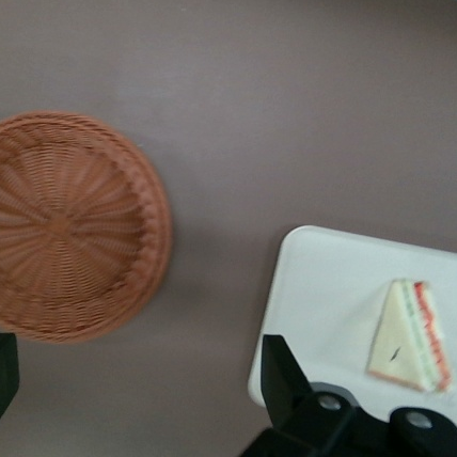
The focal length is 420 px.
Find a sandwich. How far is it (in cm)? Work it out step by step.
Location: (411, 339)
Edges: (403, 386), (431, 296)
Span in pixels = sqrt((431 - 403)**2 + (386 - 296)**2) = 94 px
Physical span ~ 13.6 cm
Depth = focal length * physical span / span in pixels = 420 * 13.6 / 94 = 60.8 cm
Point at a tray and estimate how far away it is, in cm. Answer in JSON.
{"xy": [326, 286], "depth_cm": 57.3}
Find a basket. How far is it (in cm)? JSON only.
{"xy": [56, 224], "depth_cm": 55.6}
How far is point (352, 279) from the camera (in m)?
0.571
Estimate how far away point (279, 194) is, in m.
0.560
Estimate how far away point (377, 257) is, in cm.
56.7
